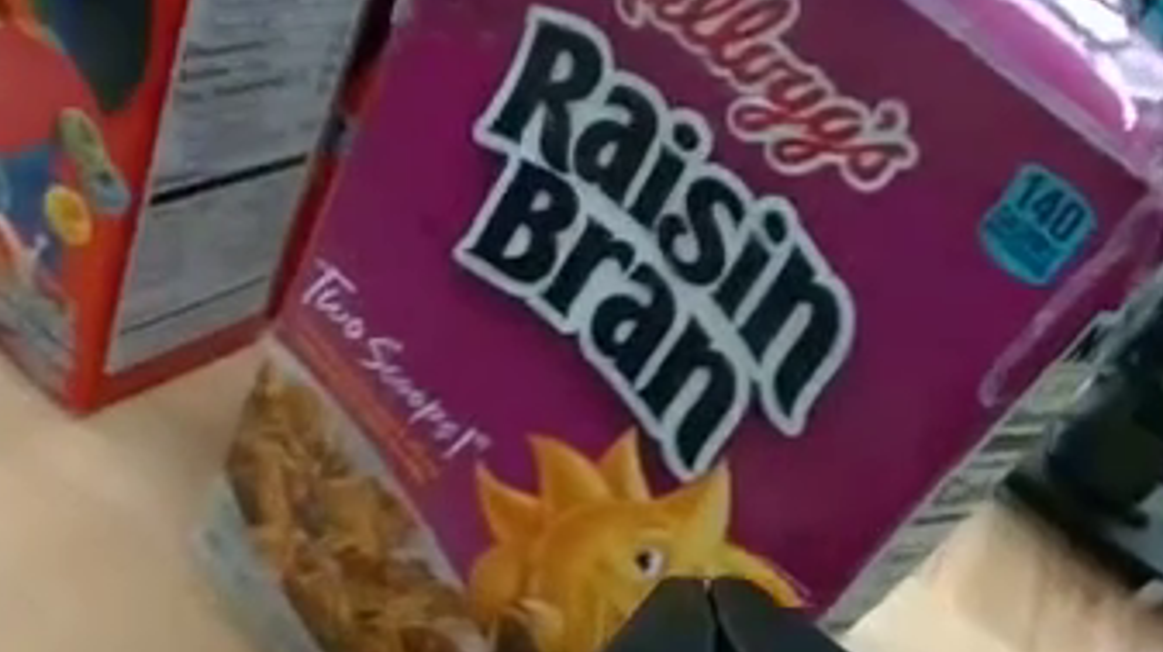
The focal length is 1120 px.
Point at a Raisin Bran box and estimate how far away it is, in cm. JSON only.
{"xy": [781, 167], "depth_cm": 9.8}
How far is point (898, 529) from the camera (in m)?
0.10
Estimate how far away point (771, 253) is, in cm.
10.1
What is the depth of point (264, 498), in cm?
15.0
